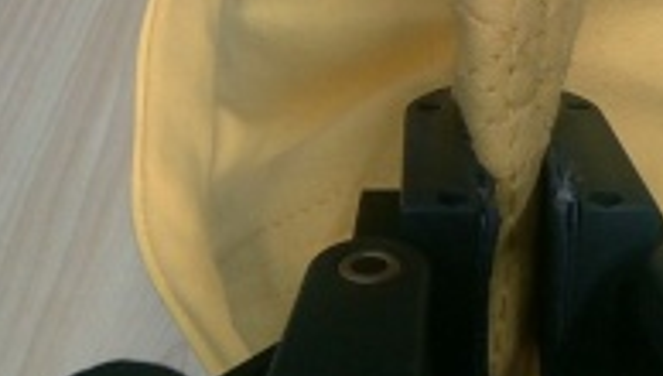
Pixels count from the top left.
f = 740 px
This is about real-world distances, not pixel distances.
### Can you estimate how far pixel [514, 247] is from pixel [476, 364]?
0.015 m

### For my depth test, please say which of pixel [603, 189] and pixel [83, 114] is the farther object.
pixel [83, 114]

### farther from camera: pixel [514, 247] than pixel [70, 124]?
no

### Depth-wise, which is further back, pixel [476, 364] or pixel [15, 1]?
pixel [15, 1]

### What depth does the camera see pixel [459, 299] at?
0.081 m

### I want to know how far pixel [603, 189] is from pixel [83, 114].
0.299 m

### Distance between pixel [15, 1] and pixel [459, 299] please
0.340 m

